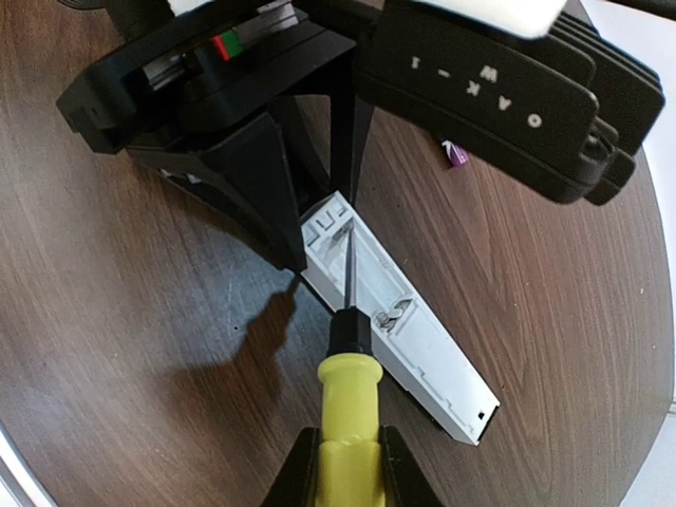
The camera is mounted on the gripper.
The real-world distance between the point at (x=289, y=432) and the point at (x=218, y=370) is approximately 0.045 metres.
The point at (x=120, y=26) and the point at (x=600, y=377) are 0.420 metres apart.
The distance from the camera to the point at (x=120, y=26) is 0.071 metres.
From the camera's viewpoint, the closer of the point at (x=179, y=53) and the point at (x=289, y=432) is the point at (x=179, y=53).
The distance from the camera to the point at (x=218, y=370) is 0.140 metres.
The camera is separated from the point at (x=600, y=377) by 0.276 metres.
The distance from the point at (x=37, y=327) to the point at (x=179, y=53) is 0.126 metres.
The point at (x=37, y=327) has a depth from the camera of 0.108 metres.
